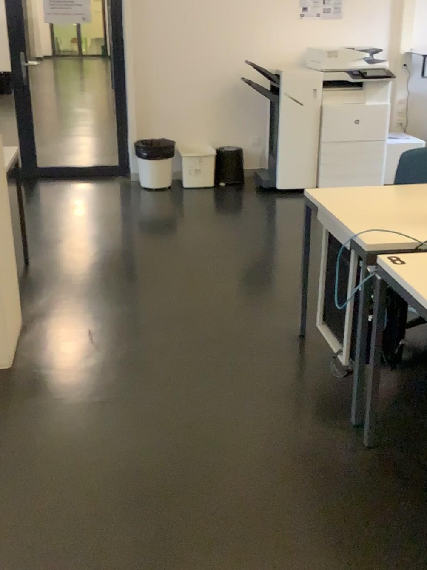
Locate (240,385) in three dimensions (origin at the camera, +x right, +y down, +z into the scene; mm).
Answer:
(112, 421, 2892)

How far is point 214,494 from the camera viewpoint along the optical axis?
2.25 meters

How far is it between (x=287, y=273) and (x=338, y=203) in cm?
137

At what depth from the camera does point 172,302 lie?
3690 millimetres

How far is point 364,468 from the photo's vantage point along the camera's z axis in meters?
2.37

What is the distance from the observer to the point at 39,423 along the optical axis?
262 cm

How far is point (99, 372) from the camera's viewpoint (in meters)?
2.99

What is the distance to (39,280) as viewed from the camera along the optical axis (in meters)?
3.95

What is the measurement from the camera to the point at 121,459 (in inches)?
95.4

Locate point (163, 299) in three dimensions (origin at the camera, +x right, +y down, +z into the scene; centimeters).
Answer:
(-27, 8, 373)

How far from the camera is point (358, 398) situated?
2.49 meters

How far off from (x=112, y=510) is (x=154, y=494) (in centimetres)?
15

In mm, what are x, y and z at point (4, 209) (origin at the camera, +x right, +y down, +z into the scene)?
(-866, -311, 2809)

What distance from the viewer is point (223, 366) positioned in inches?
120

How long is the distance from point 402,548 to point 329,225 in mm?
1171
